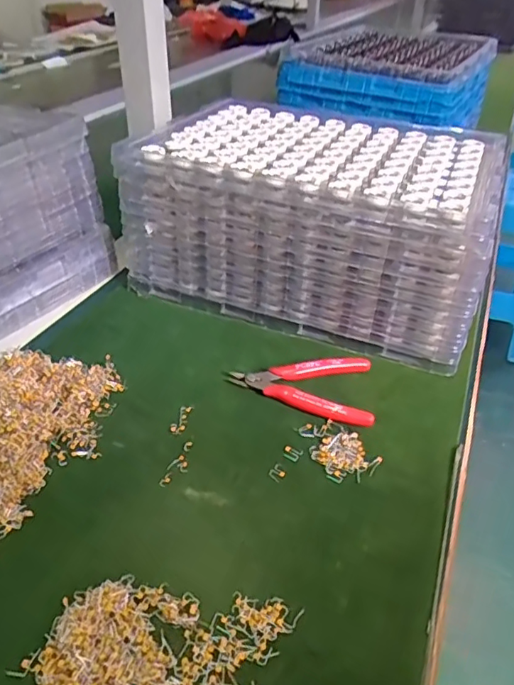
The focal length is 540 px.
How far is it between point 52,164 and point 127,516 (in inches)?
13.13

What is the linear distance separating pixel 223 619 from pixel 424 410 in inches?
9.84

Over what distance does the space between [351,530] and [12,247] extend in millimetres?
383

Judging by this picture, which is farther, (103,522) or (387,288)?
(387,288)

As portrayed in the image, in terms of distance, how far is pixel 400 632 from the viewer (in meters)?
0.32

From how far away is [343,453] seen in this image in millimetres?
415

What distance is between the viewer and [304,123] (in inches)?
24.69

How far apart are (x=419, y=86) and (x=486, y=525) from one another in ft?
2.90

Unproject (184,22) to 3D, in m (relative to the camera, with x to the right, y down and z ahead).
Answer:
(-0.292, -1.298, 2.195)

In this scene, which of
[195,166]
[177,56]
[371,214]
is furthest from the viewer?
[177,56]

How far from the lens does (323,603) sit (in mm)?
325

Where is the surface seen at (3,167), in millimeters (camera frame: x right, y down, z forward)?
(-218, -150, 465)

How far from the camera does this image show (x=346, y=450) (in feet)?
1.37

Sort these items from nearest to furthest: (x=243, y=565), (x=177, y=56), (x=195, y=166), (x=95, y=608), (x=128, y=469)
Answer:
(x=95, y=608)
(x=243, y=565)
(x=128, y=469)
(x=195, y=166)
(x=177, y=56)

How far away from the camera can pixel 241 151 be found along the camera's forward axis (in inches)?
21.44

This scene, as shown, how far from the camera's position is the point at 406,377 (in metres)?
0.50

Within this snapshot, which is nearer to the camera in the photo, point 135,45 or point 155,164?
point 155,164

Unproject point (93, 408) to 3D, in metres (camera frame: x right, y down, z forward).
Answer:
(-0.133, 0.054, 0.442)

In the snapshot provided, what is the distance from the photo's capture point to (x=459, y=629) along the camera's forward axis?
97.0cm

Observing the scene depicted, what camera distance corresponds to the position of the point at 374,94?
2.567ft

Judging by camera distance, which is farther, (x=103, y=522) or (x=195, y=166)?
(x=195, y=166)

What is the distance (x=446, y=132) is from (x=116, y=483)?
50.2cm

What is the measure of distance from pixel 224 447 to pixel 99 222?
30.0 cm
